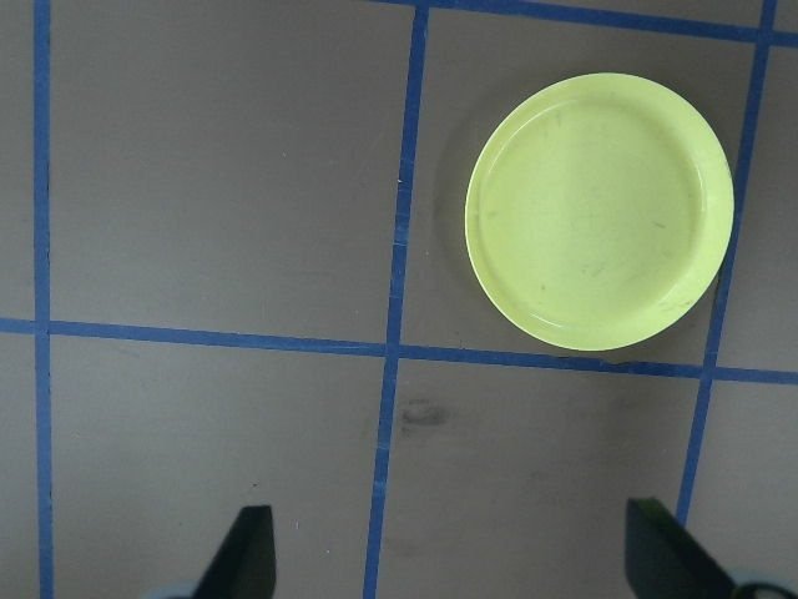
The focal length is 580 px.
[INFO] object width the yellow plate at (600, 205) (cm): 18.3
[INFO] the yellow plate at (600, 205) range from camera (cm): 39.9
